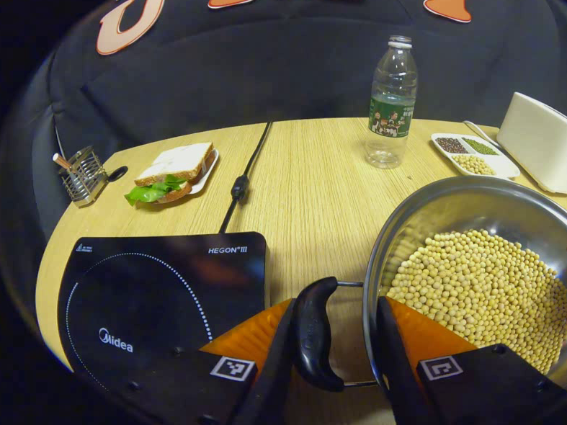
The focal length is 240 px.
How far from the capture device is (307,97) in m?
0.47

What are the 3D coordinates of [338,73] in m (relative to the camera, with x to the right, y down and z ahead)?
(0.105, -0.357, 0.414)

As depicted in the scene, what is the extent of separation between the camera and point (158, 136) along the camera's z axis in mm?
556

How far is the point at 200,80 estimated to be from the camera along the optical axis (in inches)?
17.21

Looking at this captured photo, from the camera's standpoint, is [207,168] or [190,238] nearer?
[190,238]

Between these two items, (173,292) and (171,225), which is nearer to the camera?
(173,292)

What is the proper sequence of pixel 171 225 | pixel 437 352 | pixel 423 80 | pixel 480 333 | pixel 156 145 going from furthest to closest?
1. pixel 156 145
2. pixel 423 80
3. pixel 171 225
4. pixel 480 333
5. pixel 437 352

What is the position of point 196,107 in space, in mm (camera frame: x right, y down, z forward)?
(-238, -292, 497)

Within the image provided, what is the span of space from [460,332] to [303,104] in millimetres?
556

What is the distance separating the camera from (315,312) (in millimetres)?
119

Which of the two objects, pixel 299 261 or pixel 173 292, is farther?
pixel 299 261

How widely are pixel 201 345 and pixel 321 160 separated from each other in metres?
0.31

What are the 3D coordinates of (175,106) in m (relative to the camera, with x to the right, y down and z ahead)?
(-0.301, -0.301, 0.489)

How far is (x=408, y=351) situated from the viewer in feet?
0.23

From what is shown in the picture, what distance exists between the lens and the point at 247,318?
13.2 centimetres

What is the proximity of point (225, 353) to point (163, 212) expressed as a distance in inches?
10.19

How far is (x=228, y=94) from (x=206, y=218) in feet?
1.26

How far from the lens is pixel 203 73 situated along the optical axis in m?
0.42

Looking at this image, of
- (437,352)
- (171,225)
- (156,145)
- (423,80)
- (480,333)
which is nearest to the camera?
(437,352)

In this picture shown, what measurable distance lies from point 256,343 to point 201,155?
0.30 metres

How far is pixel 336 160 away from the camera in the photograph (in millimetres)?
333

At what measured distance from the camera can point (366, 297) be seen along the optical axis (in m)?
0.11

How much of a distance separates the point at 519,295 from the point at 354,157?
31.7cm
